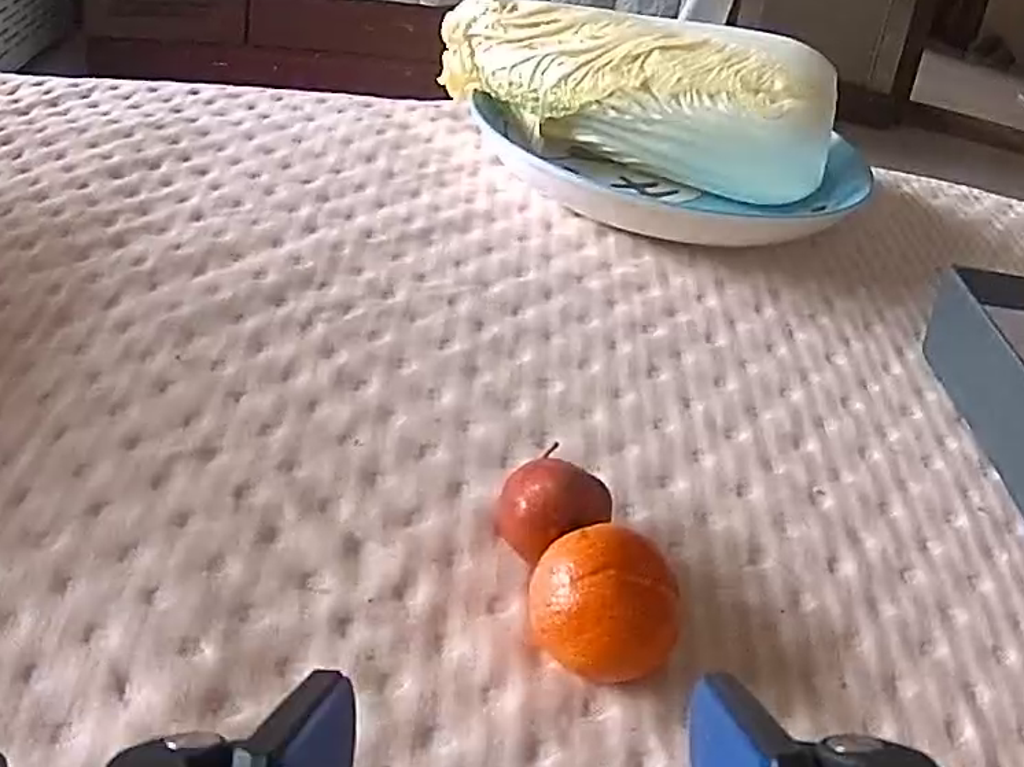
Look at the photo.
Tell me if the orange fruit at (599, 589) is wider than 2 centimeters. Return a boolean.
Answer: true
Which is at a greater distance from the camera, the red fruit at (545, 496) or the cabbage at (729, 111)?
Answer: The cabbage.
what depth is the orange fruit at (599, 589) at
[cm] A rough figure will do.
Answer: Looks like 24 centimeters.
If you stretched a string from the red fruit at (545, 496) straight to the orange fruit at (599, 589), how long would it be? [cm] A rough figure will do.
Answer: It's about 4 centimeters.
